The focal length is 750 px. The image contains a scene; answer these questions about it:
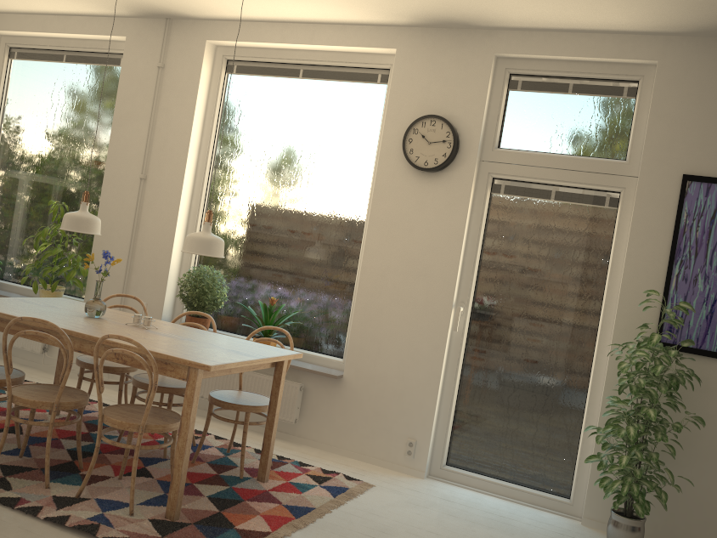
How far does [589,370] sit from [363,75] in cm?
252

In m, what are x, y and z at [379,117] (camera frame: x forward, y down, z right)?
(5.25, -1.06, 0.15)

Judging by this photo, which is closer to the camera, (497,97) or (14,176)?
(497,97)

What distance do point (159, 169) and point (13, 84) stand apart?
6.50 ft

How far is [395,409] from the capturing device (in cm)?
493

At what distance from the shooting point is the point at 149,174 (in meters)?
5.81

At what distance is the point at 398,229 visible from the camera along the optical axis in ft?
16.3

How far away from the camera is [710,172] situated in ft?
13.9

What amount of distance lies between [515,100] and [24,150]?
4.31 metres

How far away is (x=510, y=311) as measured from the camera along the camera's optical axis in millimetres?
4771

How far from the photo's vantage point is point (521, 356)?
4.74 metres

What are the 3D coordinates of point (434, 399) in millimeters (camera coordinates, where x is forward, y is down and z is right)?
(4830, 836, 486)

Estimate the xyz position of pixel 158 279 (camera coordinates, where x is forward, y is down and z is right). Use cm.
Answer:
(574, 8, -152)

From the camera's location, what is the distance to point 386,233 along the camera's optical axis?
16.4ft

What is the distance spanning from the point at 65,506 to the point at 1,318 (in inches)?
44.1

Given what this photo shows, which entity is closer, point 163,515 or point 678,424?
point 163,515

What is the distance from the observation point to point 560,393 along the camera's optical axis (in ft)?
15.2

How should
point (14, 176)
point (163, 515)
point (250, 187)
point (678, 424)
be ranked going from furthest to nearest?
point (14, 176) > point (250, 187) > point (678, 424) > point (163, 515)

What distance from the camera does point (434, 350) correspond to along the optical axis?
4.84m

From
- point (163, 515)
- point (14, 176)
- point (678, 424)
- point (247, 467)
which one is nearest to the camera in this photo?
point (163, 515)

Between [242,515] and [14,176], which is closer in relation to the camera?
[242,515]

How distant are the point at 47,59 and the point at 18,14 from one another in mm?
436

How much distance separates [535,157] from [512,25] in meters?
0.83
